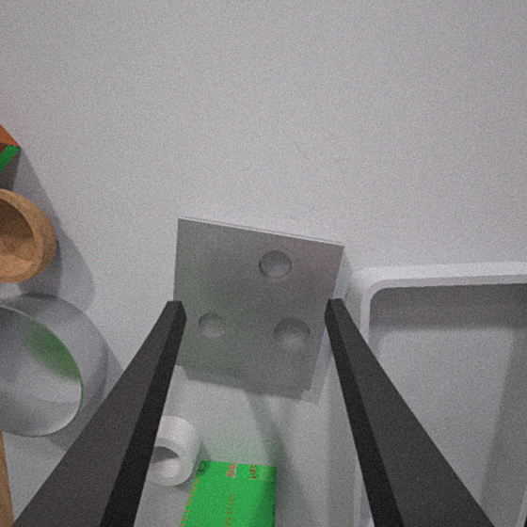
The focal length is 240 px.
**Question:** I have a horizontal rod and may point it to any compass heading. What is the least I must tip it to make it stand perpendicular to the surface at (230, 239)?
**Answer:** 90 deg

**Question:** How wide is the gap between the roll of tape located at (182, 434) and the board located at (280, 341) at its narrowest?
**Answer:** 6.0 cm

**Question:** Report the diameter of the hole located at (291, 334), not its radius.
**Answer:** 2.5 cm

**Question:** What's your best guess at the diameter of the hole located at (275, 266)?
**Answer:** 2.1 cm

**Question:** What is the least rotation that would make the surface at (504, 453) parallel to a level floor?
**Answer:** 89 deg

